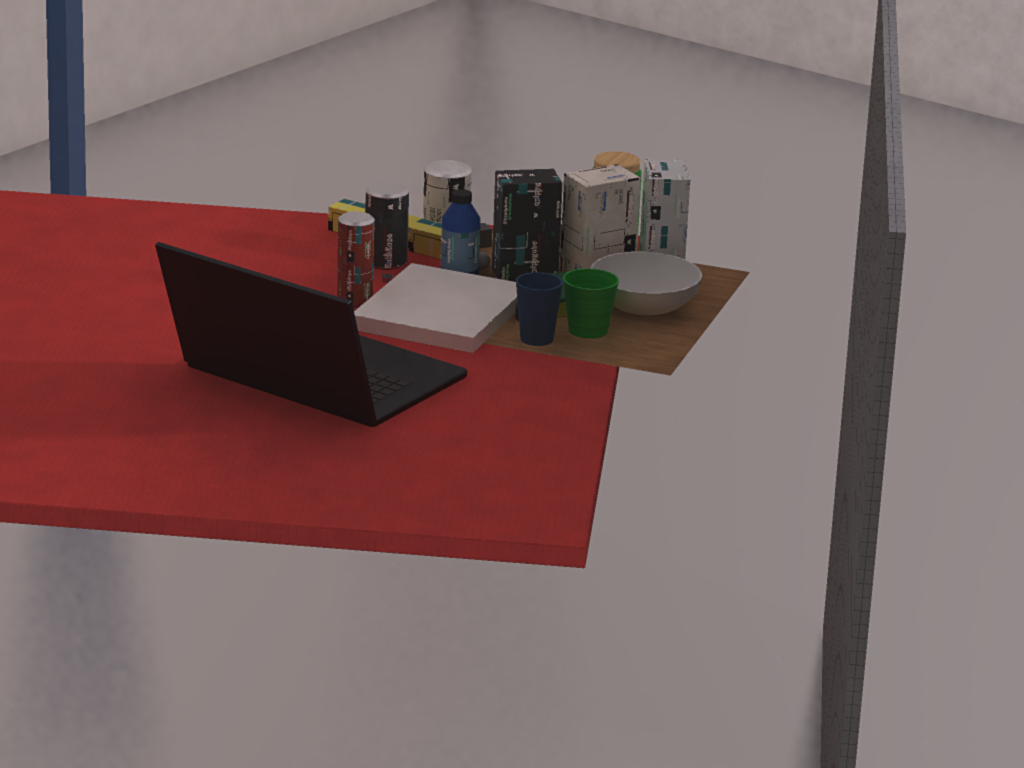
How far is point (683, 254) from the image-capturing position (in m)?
4.71

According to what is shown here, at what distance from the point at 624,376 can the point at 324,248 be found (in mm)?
1385

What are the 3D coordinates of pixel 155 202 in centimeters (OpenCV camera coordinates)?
(-56.8, -28.9, 495.2)

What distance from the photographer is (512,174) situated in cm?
467.1

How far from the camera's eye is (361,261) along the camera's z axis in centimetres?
455.5

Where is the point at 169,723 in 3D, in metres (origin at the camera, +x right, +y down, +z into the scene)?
(-0.528, 0.524, 4.792)

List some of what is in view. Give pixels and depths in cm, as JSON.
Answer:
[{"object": "cup", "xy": [589, 301], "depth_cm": 447.8}, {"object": "can", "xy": [355, 257], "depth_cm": 455.1}]

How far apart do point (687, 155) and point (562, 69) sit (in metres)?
0.67

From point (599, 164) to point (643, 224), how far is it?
11.6 cm

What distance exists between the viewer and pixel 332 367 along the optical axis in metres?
4.17

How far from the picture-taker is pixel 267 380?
4277mm

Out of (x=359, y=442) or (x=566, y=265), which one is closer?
(x=359, y=442)

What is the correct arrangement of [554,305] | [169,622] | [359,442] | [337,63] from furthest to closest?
1. [337,63]
2. [169,622]
3. [554,305]
4. [359,442]

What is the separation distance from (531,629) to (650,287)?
0.72 meters

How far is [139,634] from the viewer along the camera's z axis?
5.05 meters

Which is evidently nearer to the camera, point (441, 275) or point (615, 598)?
point (441, 275)

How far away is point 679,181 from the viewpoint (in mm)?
4657

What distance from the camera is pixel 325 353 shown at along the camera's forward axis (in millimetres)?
4164
